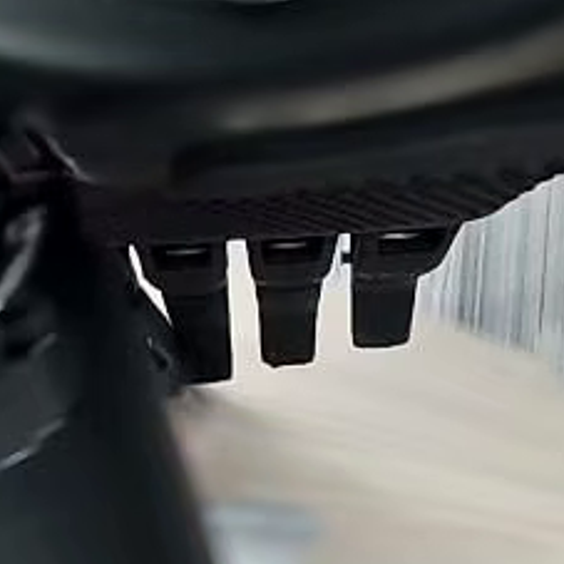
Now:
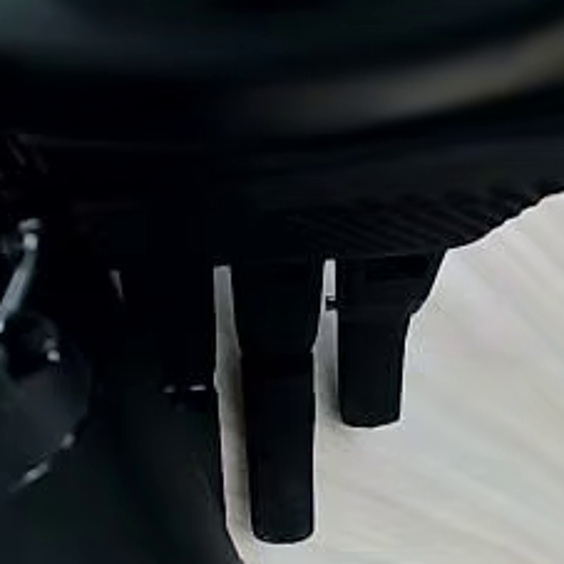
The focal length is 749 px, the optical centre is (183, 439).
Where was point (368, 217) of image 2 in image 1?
on the gripper
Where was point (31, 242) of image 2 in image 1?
on the gripper
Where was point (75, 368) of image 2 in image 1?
on the gripper
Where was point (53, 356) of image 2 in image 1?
on the gripper
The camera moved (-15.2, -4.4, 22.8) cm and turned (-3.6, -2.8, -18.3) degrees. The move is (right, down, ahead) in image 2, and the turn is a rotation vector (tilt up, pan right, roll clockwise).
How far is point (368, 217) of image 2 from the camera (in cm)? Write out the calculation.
Match in image 1: it moves with the camera, so can't triangulate
Depth by eye ≈ 6.9 cm
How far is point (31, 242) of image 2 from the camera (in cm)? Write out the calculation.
Match in image 1: it moves with the camera, so can't triangulate
Depth by eye ≈ 5.7 cm
